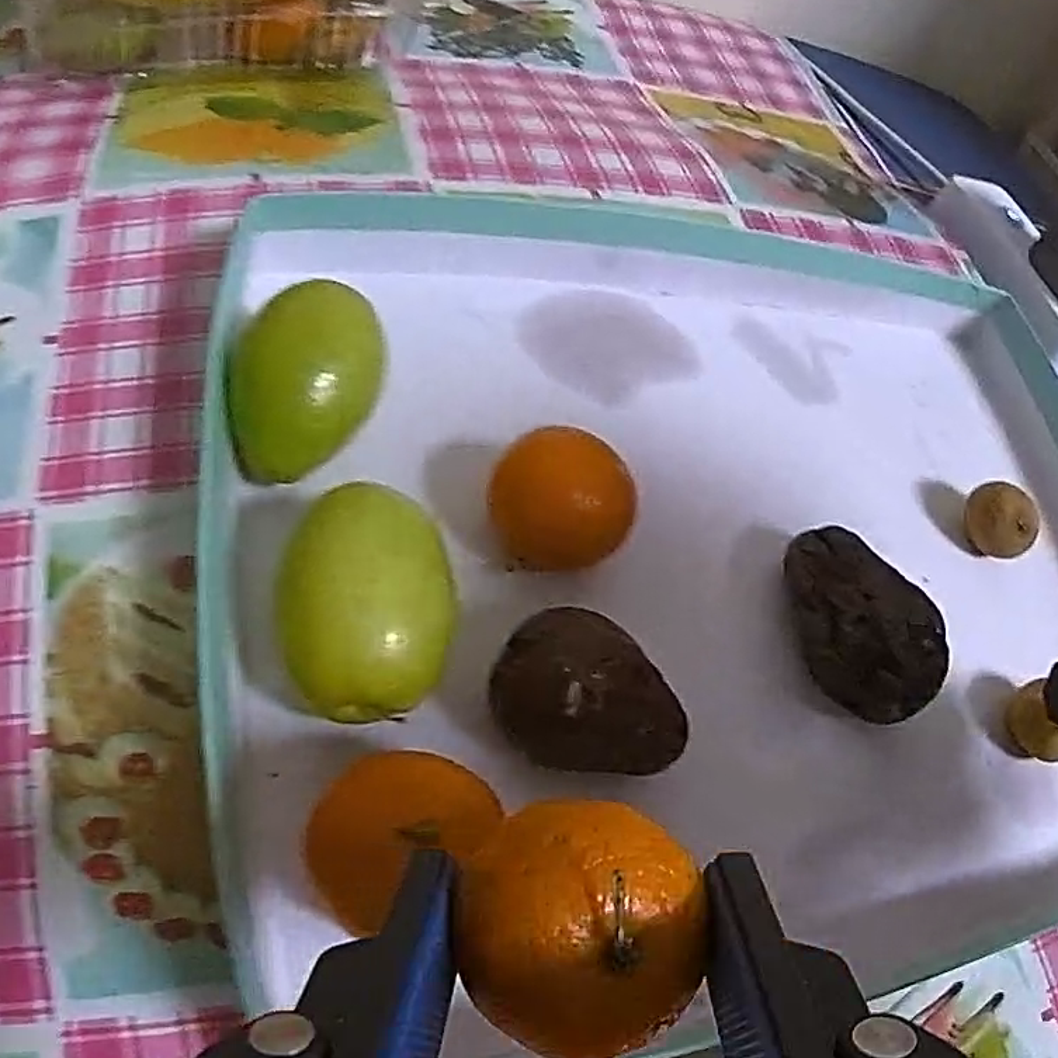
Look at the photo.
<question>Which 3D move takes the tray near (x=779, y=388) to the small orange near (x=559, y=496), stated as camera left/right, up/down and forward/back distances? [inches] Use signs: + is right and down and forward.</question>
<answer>(-2.8, +2.0, -3.0)</answer>
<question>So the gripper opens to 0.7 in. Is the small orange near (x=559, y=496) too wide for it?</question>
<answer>Yes</answer>
